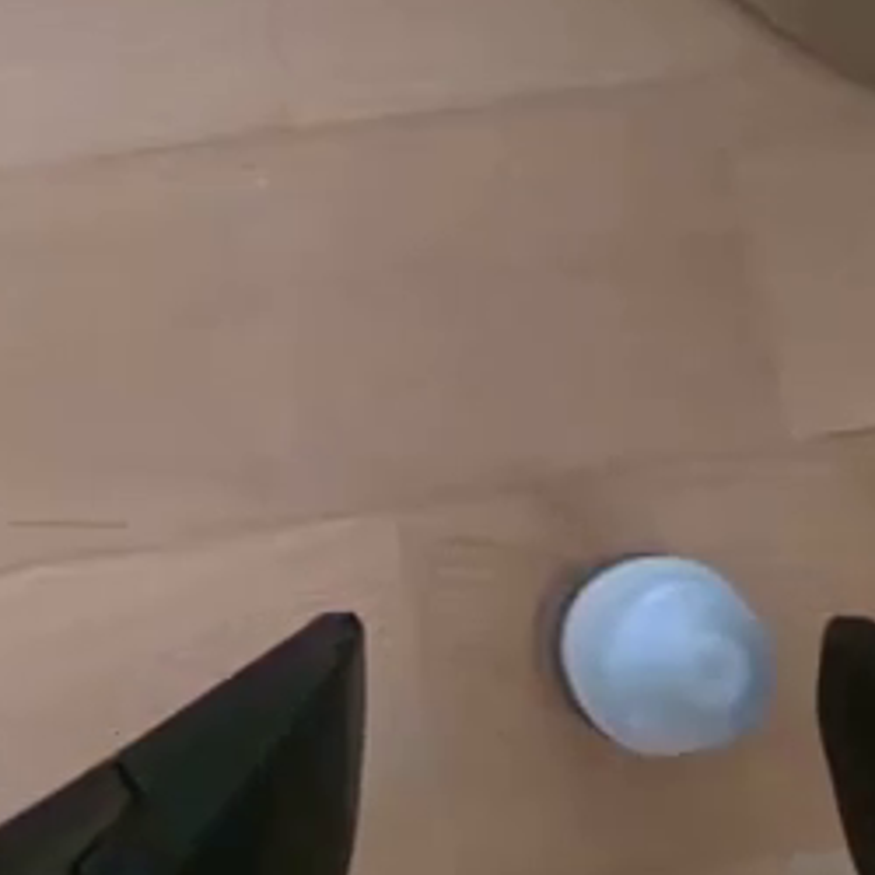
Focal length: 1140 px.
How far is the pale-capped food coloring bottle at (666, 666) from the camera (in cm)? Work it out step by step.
True size ≈ 1.8 cm
Endpoints: (666, 558), (666, 754)
Size in pixels = 754 − 558 = 196 px
Depth = focal length × true size / size in pixels = 1140 × 1.8 / 196 = 10.5 cm
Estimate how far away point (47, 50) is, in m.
0.144
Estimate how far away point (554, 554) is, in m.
0.140
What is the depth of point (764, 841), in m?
0.137
